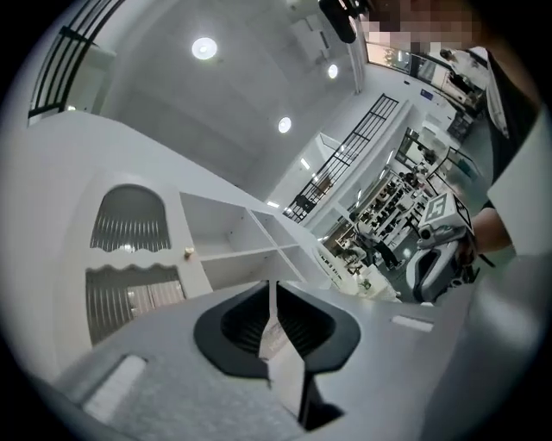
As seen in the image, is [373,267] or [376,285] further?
[373,267]

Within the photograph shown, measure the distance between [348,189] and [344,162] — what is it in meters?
1.106

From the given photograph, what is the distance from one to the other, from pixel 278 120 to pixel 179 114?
3.454 meters

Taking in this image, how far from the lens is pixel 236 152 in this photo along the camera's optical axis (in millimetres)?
4520

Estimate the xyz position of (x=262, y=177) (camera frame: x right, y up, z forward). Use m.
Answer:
(-0.589, 1.846, 5.640)

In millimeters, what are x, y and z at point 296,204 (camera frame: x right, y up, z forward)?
(863, 617, 5437)

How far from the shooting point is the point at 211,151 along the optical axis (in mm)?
3980

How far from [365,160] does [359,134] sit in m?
1.213

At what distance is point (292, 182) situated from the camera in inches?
234.10

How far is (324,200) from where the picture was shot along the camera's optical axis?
434.6 centimetres

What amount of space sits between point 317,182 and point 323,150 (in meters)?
2.049

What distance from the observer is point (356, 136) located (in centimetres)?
409.6

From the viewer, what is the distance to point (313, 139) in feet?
17.897

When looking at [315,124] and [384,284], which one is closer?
[384,284]

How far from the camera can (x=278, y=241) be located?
0.928 meters

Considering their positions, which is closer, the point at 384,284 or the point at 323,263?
the point at 384,284

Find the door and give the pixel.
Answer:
(130,259)

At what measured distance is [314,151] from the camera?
18.002 ft
